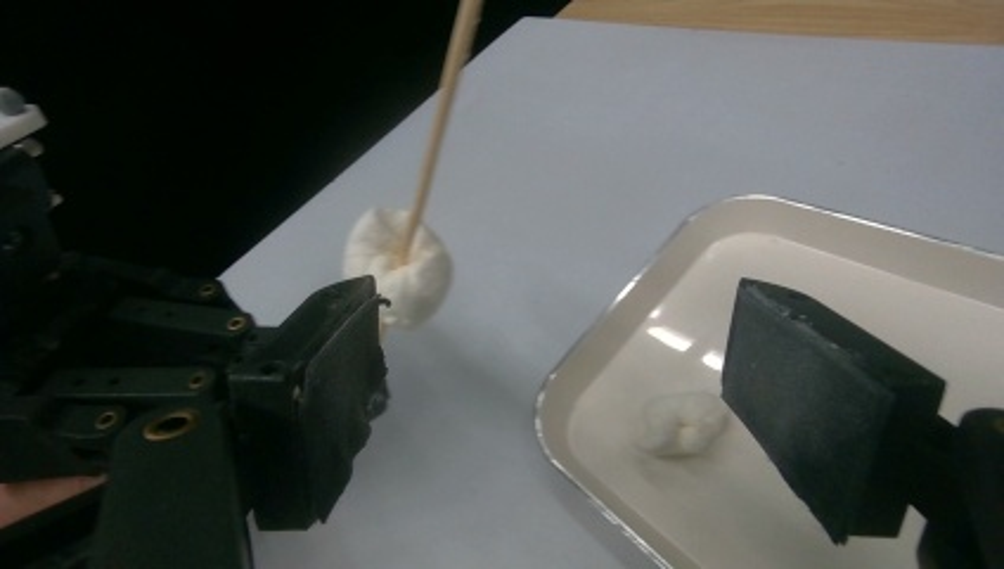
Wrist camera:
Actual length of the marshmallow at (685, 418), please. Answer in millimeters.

approximately 31 millimetres

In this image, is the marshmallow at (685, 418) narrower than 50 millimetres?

yes

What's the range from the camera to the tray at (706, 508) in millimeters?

approximately 178 millimetres

